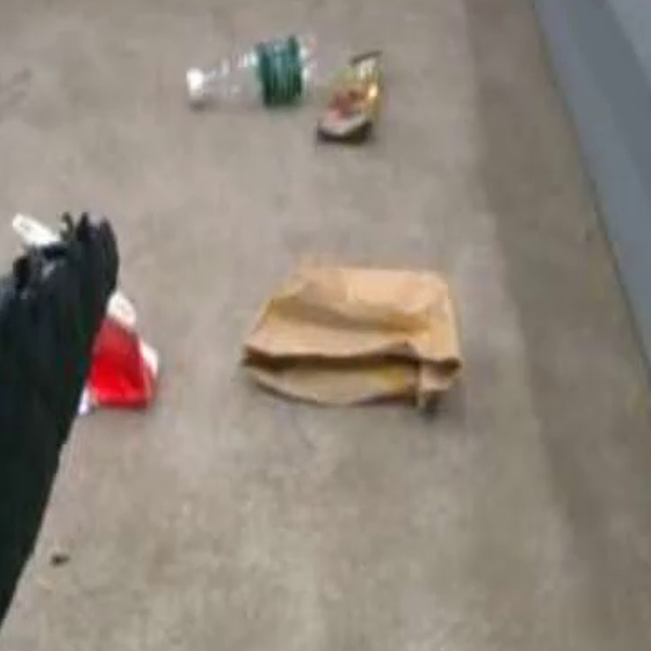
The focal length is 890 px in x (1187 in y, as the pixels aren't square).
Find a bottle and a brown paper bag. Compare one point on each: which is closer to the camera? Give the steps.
Bottle: pixel (269, 77), depth ≈ 117.8 cm
Brown paper bag: pixel (347, 334), depth ≈ 75.7 cm
Comparison: 75.7 < 117.8
Answer: brown paper bag
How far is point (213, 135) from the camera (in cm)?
112.0
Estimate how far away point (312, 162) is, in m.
1.096
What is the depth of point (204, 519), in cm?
65.9
